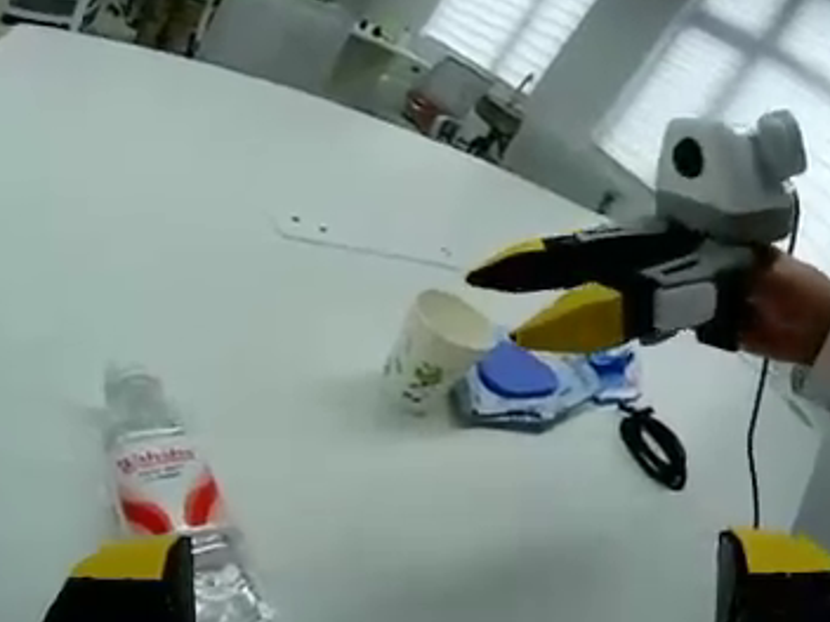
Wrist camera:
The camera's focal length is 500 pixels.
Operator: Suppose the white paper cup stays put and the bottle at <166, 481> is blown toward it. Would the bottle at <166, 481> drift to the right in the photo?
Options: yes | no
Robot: yes
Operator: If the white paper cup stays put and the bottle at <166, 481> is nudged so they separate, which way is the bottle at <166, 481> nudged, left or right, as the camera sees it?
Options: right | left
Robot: left
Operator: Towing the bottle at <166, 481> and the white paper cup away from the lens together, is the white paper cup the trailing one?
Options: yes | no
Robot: no
